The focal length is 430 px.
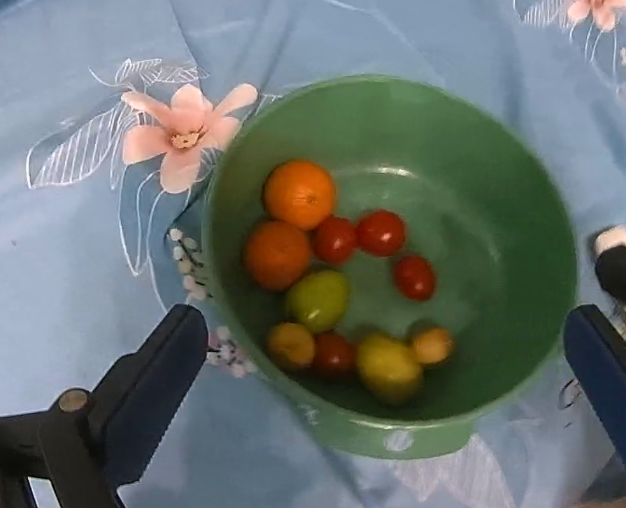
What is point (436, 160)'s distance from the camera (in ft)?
0.939

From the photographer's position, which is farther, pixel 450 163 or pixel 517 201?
pixel 450 163

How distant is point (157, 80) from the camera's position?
298mm

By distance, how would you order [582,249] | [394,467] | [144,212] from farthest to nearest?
1. [582,249]
2. [144,212]
3. [394,467]

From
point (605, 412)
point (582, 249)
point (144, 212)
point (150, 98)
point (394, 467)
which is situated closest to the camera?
point (605, 412)

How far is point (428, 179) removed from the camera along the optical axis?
0.971 ft

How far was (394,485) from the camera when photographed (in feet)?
0.732

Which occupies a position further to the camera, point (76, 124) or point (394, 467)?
point (76, 124)

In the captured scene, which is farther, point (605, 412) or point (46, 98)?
point (46, 98)

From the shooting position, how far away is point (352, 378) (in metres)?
0.235

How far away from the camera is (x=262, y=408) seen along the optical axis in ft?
0.699

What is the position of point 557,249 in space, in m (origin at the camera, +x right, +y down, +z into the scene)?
(0.143, 0.001, 0.224)

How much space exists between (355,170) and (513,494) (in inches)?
9.72

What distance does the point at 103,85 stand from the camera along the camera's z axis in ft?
1.010

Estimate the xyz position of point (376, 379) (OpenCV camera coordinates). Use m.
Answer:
(0.032, 0.069, 0.225)

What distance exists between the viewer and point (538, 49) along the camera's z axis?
42.3cm

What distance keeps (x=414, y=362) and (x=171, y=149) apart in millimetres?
204

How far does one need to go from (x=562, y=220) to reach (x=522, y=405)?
0.126 m

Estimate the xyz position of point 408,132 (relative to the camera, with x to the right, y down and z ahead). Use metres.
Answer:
(0.064, -0.082, 0.277)

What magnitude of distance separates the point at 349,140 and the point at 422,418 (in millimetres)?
180

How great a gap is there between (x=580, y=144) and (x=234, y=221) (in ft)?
1.158

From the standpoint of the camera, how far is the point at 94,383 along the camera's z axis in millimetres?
233

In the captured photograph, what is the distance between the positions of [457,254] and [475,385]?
0.100 meters
